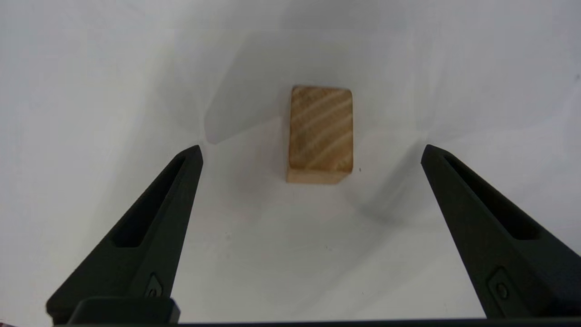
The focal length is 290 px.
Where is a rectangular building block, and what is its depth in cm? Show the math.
Location: (321, 105)
Edge pixels: (290, 133), (352, 137)
Size in the image = √((352 − 290)² + (137 − 133)²) = 62 px
Real size ≈ 2.5 cm
Distance from the camera = focal length × real size / size in the image = 290 × 2.5 / 62 = 11.7 cm
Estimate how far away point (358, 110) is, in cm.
12.6
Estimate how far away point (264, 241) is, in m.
0.169
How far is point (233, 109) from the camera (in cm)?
12.6
